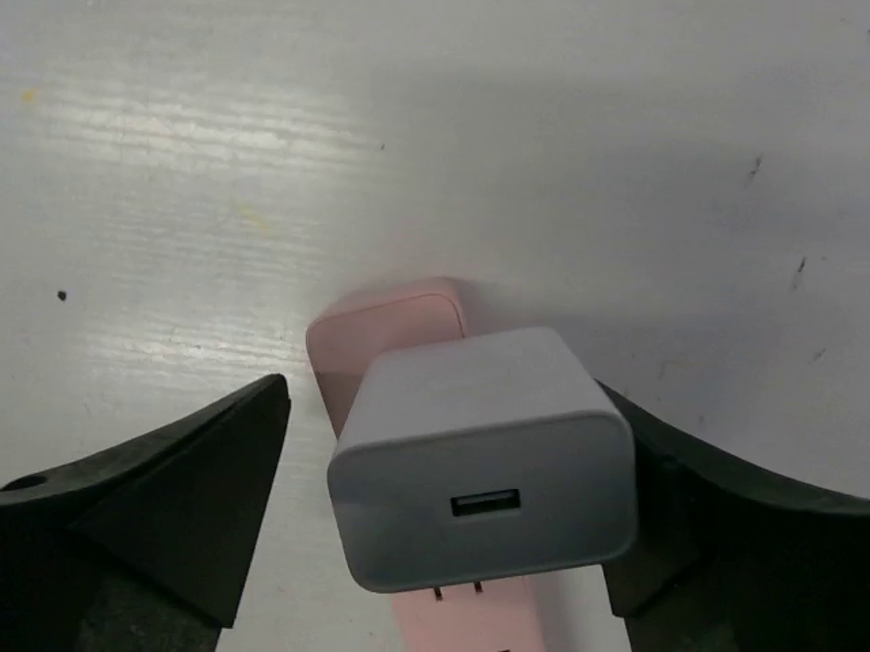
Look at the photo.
Suppose a cable pulls the charger and the pink power strip toward the lens at the same speed. Does the charger arrive first?
=> yes
Suppose the image is rotated 180 degrees. Which of the charger or the pink power strip would end up nearer the top edge?
=> the pink power strip
If someone wrongly assumed the charger and the pink power strip were equally far from the camera, would they overestimate or underestimate how big the pink power strip is compared with the charger?
=> underestimate
